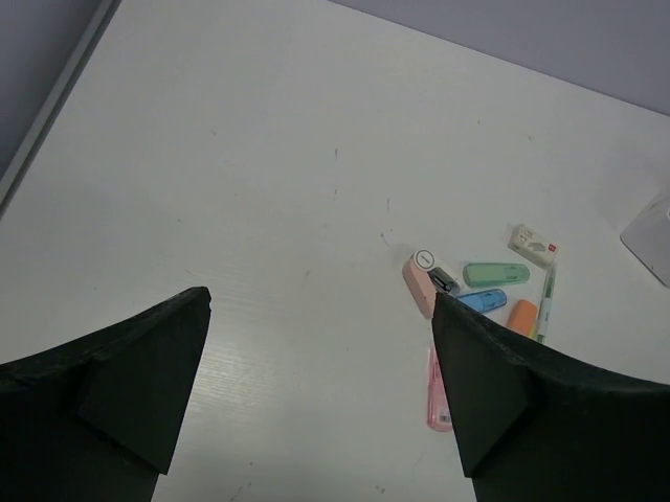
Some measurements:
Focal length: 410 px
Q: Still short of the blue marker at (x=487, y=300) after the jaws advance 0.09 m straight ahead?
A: Yes.
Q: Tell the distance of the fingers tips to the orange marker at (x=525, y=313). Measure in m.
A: Approximately 0.375 m.
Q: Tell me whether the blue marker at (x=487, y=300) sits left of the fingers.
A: No.
